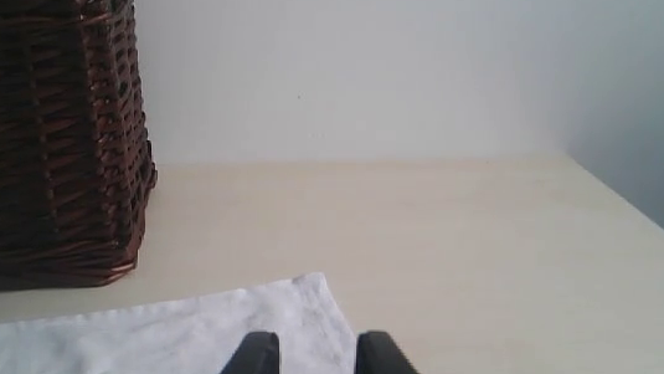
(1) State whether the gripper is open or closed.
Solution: The gripper is open, with a gap between its two dark fingertips.
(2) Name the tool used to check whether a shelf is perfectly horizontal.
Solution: A spirit level is used to check whether a shelf is perfectly horizontal.
(3) How far is the basket seen at column 20, row 117 laterally from where the fingertips are?
Solution: left 19.3cm
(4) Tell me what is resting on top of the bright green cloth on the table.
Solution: The cloth on the table is white rather than green, and nothing can be seen resting on it.
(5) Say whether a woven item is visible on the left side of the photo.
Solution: Yes, a dark brown woven item is visible on the left side.
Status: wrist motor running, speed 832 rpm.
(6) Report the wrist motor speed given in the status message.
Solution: The wrist motor speed is 832 rpm.
